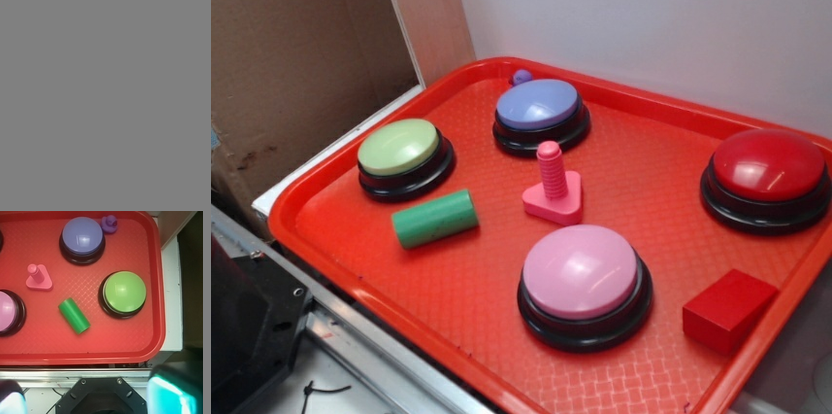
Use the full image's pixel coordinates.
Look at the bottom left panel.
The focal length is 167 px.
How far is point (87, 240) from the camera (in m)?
0.266
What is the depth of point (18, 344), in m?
0.295
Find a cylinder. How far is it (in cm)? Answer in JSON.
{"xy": [74, 315], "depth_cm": 27.4}
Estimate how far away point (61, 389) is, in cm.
29.1
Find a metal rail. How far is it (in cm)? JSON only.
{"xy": [50, 375], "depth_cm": 28.5}
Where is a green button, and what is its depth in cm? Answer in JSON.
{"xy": [125, 292], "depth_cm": 26.7}
